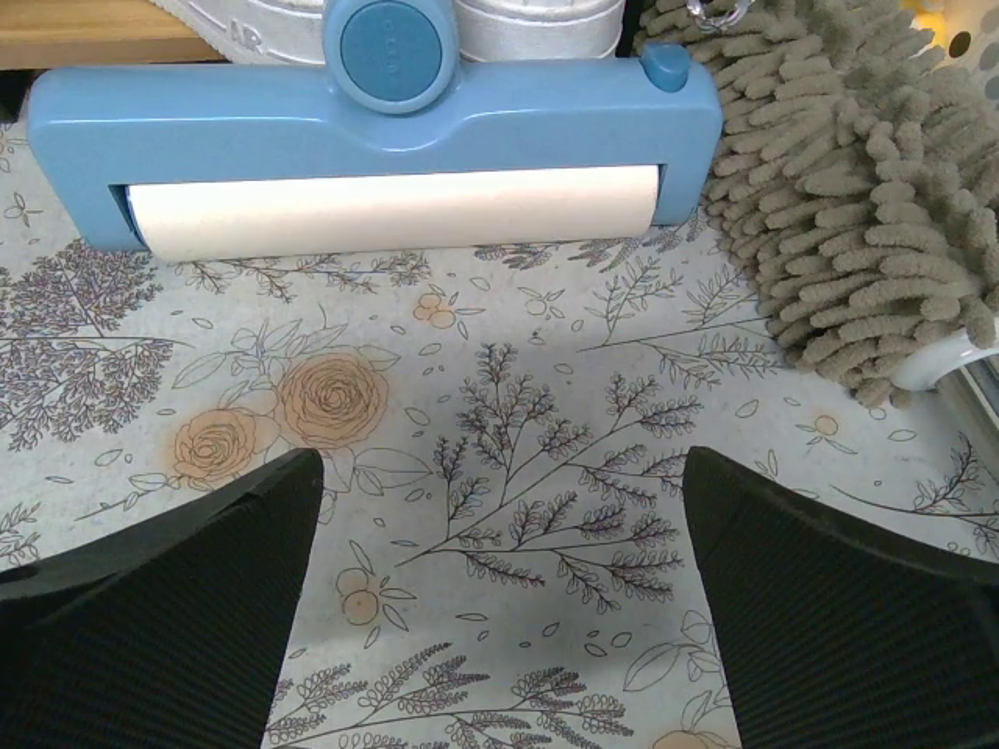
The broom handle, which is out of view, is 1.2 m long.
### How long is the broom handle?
The broom handle is 1.2 m long.

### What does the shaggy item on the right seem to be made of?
It seems to be made of soft, fuzzy fabric strands like microfiber chenille.

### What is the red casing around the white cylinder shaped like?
The casing is blue, not red; it's a long bar.

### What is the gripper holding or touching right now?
Nothing, its jaws look empty.

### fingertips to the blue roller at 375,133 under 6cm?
No.

